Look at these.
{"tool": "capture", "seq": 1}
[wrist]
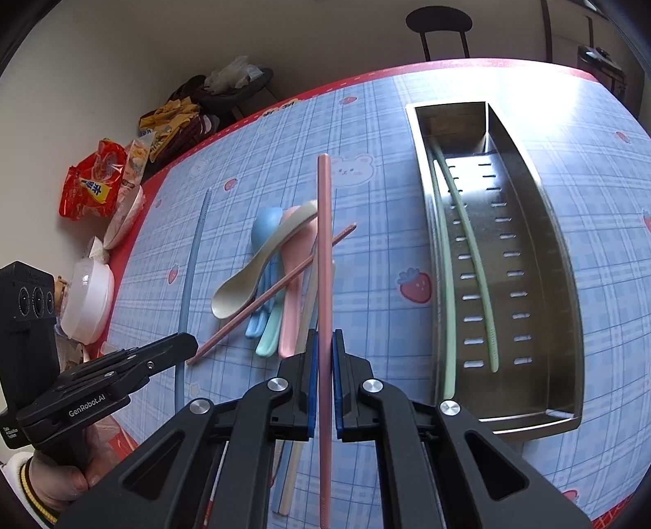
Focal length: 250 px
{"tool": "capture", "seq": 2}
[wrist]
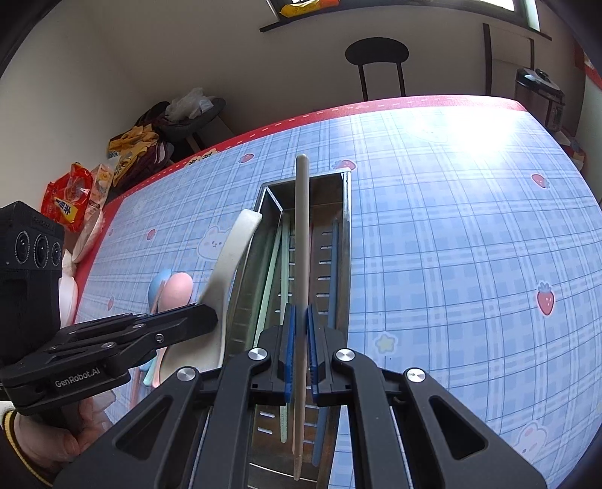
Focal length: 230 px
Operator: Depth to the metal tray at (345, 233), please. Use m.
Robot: 0.172 m
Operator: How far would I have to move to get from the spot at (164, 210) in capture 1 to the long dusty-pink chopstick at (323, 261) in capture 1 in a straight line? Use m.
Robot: 0.469 m
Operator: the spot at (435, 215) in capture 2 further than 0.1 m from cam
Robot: Yes
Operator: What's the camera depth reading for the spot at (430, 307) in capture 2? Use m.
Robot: 0.157 m
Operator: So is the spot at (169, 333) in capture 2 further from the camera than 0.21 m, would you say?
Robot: No
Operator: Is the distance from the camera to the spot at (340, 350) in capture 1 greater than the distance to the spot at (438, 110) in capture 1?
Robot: No
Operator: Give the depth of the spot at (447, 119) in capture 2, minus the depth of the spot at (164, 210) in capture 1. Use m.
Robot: -0.179 m
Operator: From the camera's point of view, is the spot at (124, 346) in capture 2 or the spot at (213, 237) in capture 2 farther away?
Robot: The spot at (213, 237) in capture 2
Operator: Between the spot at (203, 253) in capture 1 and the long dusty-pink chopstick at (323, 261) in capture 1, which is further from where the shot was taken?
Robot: The spot at (203, 253) in capture 1
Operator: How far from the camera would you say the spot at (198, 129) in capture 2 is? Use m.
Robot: 0.834 m
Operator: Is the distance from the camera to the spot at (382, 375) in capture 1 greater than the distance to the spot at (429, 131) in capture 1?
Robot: No
